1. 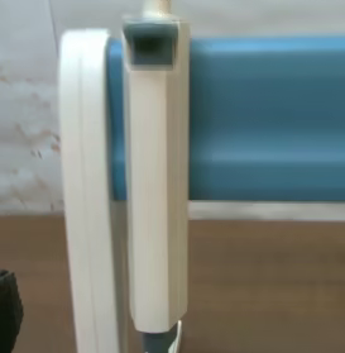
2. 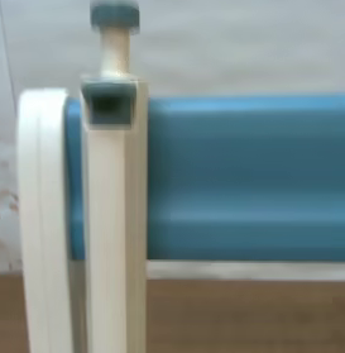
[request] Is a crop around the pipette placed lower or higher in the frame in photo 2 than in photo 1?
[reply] Lower.
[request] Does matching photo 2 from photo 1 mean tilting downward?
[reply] No.
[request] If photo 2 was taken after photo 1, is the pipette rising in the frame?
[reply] No.
